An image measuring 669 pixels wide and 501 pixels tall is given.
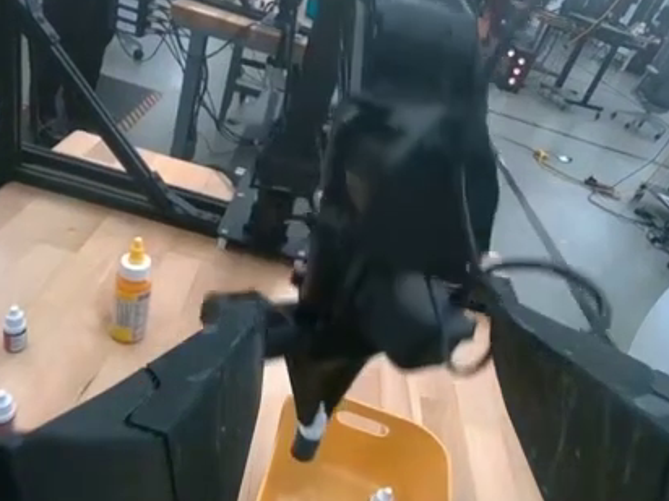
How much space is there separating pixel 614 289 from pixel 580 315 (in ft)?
1.614

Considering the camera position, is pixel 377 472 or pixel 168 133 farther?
pixel 168 133

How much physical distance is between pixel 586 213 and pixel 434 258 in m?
4.044

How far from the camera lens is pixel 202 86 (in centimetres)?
198.2

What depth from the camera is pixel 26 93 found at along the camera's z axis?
0.652 meters

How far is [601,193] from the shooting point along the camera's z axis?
165.61 inches

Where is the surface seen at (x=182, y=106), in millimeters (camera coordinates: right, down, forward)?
(-585, -556, 1990)

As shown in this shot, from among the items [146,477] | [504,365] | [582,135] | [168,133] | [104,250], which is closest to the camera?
[146,477]

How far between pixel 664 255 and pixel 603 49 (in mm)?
2362

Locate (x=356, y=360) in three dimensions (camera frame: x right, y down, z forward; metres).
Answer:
(0.013, 0.068, 0.326)

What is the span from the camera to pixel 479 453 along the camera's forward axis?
0.561 metres

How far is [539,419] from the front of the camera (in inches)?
3.31

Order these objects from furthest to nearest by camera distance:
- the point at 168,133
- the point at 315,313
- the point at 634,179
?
the point at 634,179 → the point at 168,133 → the point at 315,313

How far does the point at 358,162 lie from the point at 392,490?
0.306 m

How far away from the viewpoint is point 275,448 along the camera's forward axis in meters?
0.450

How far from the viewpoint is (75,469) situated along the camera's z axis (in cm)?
4.1

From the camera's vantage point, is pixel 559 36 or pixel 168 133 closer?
pixel 168 133

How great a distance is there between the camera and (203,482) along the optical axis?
70mm

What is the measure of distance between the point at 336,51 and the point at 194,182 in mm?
364

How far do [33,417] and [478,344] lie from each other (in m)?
0.525

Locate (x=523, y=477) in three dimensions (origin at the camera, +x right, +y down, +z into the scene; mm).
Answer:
(195, 235, 551)

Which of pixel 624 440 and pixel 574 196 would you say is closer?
pixel 624 440

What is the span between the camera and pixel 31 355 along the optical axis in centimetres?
48.2
